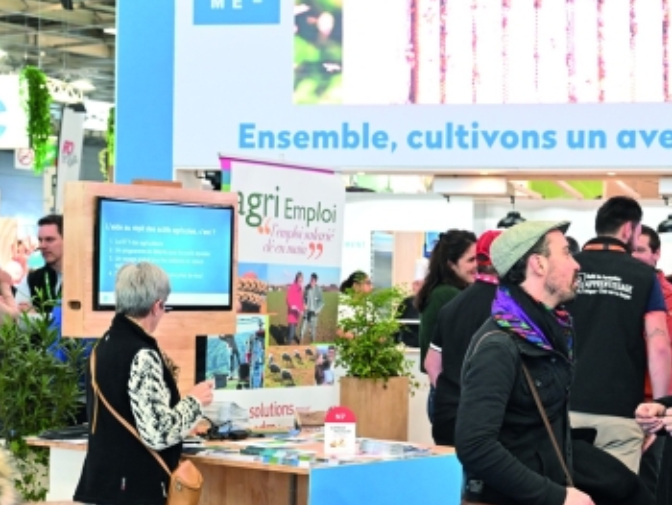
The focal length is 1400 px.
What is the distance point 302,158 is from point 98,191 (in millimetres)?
3031

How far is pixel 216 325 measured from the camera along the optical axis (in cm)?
511

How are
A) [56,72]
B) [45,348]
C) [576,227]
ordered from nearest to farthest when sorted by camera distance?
[45,348] → [576,227] → [56,72]

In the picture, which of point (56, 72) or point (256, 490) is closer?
point (256, 490)

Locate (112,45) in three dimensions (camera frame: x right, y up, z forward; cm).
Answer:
(-352, 327, 2251)

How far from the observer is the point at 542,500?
3.03 metres

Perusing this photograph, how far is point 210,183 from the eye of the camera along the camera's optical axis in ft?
26.7

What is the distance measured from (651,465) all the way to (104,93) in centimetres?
2279

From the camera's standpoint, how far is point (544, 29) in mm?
7344

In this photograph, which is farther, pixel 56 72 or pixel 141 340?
pixel 56 72

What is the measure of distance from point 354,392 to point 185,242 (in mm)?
1387

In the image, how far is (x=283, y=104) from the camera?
7.77 m

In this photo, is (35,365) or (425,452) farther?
(35,365)

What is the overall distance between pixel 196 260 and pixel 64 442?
0.82m

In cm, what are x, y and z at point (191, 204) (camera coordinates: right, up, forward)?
(-52, 17, 505)

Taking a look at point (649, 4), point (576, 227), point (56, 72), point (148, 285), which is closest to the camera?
point (148, 285)

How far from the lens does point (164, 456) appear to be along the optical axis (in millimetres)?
3961

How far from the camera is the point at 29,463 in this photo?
18.2 feet

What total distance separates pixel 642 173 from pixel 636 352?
2.54 m

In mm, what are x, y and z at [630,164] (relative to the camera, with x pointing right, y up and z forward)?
(1543, 463, 7286)

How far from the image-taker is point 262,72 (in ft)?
25.6

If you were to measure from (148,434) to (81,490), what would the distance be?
0.27 m

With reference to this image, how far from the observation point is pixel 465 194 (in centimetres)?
935
